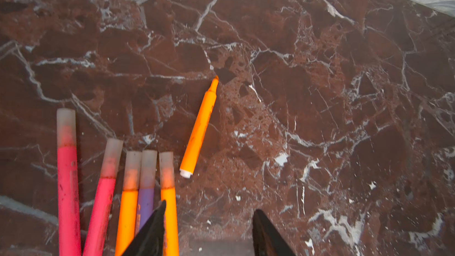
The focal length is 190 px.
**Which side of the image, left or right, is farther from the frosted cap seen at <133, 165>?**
Right.

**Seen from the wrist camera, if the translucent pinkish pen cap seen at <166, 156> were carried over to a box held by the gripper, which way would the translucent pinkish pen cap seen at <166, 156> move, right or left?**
Right.

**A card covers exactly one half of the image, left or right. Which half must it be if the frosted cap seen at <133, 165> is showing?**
Right.

